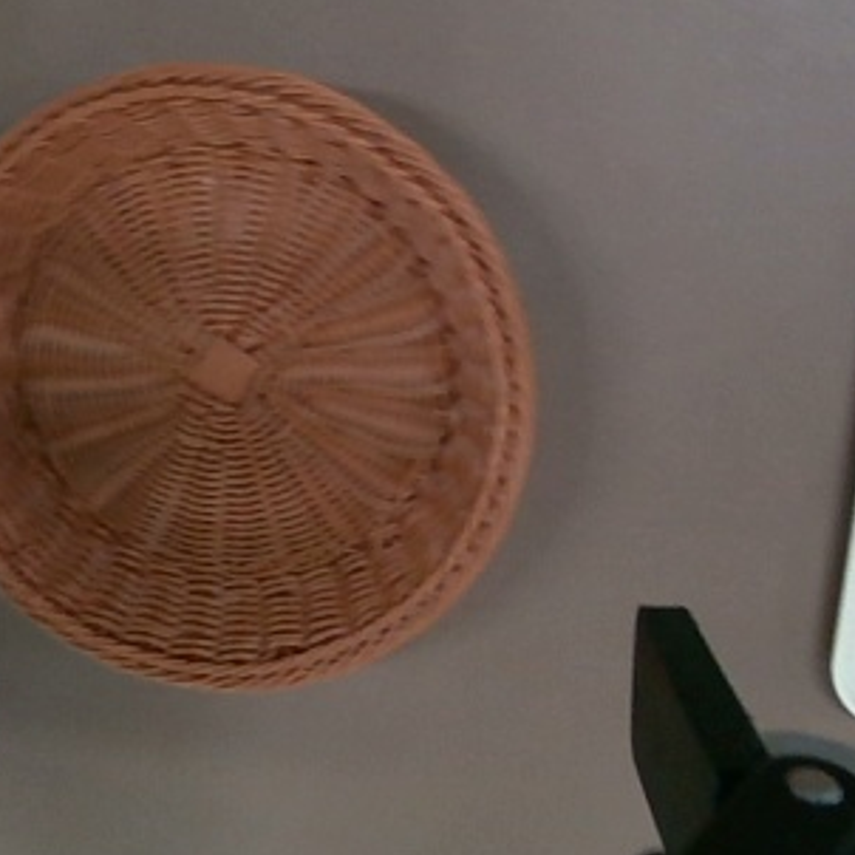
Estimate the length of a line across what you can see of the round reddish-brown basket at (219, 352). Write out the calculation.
Actual span ≈ 29.0 cm
Edge pixels: (219, 69), (219, 686)
Apparent span = 686 - 69 = 617 px
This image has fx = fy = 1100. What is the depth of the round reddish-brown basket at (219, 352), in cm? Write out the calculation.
Distance from the camera = focal length * actual span / apparent span = 1100 * 29.0 / 617 = 51.7 cm
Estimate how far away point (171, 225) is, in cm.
52.5
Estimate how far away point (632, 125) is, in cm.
51.0
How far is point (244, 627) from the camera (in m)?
0.536
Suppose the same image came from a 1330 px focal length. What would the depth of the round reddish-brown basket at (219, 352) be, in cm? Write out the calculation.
Distance from the camera = focal length * actual span / apparent span = 1330 * 29.0 / 617 = 62.5 cm
